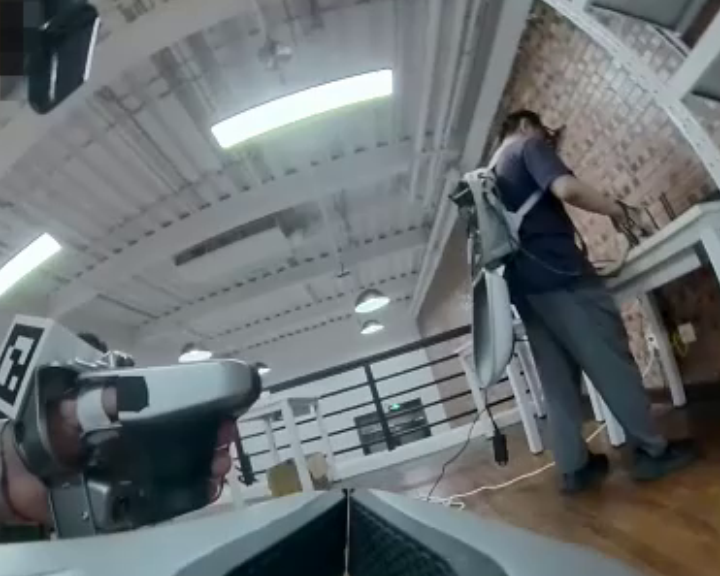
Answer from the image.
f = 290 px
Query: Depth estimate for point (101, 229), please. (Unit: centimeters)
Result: 232.7 centimeters
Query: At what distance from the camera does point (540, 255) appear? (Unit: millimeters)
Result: 893 millimeters
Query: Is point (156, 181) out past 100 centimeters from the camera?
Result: Yep
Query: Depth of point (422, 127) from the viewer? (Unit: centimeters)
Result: 227.1 centimeters
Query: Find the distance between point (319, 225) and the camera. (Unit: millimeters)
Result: 3439 millimeters
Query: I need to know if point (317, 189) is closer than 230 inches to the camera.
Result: Yep
